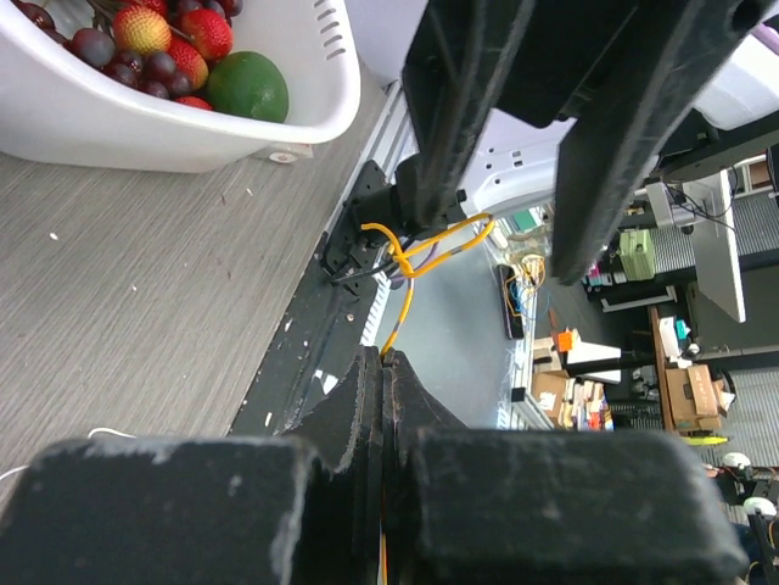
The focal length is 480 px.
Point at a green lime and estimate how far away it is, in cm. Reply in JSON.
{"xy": [247, 85], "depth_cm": 36.8}
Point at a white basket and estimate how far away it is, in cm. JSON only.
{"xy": [66, 115], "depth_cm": 24.8}
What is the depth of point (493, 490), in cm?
3.2
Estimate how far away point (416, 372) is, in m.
0.646
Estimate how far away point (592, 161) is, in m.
0.140
